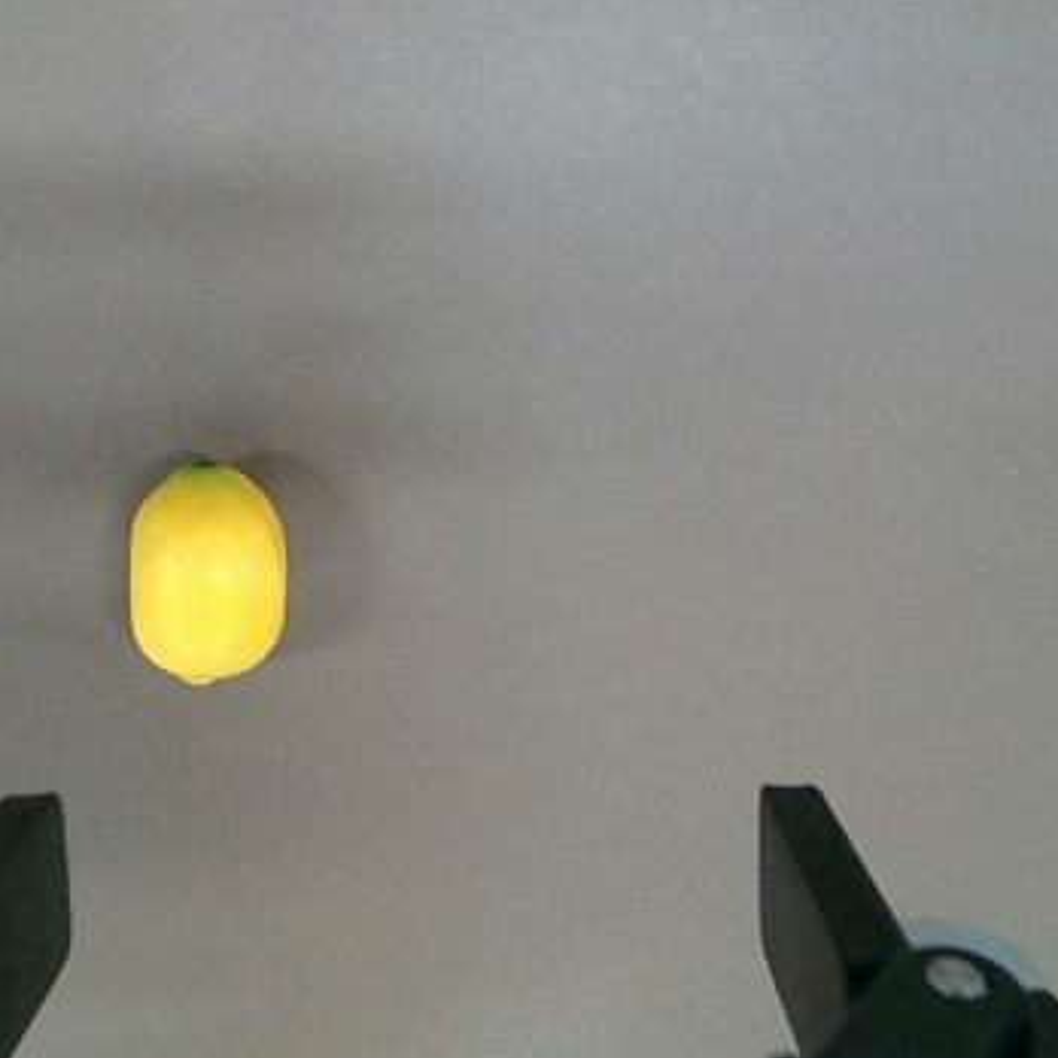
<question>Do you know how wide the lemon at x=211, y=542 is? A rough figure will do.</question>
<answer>6 cm</answer>
